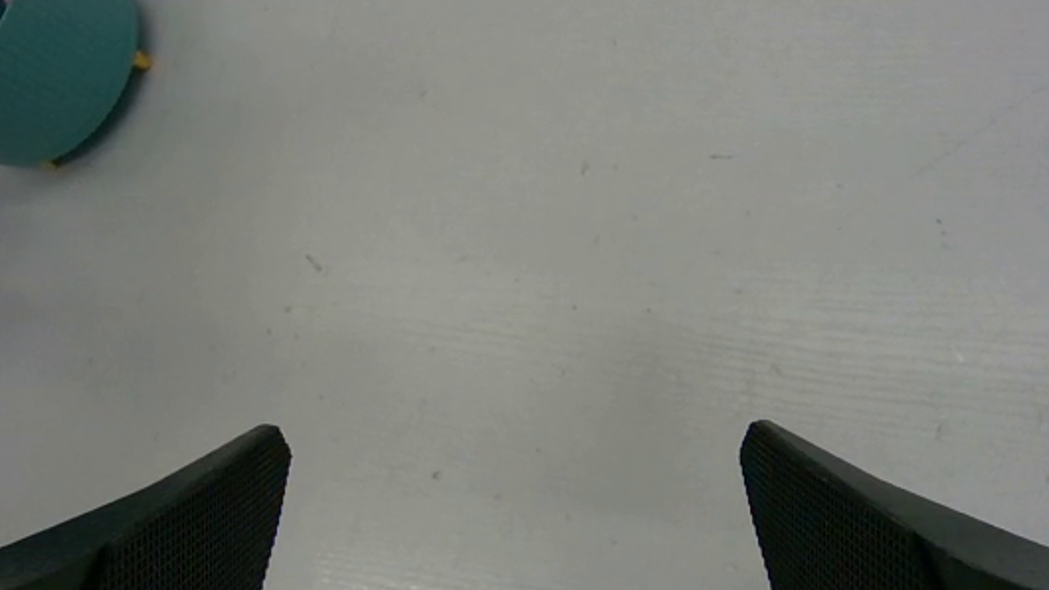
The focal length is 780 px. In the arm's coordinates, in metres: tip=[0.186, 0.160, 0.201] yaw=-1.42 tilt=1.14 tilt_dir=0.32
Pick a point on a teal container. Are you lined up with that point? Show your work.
Teal container: at (22, 96)
Going straight down, the gripper lands at: (676, 477)
Gap right in the picture ≈ -0.328 m
Gap up in the picture ≈ 0.204 m
Picture right, in the arm's axes = (cos(yaw), sin(yaw)) = (cos(-1.42), sin(-1.42)) = (0.150, -0.989)
Picture up, in the arm's axes = (-sin(yaw), cos(yaw)) = (0.989, 0.150)
Move = gap right × picture right + gap up × picture up = -0.328 × (0.150, -0.989) + 0.204 × (0.989, 0.150) = (0.153, 0.355) m
New position = tip + move = (0.186, 0.160) + (0.153, 0.355) = (0.339, 0.515) m
Length of the move = √(0.153² + 0.355²) = 0.387 m
Lined up (within 0.02 m)? 0.387 ≥ 0.02, so no
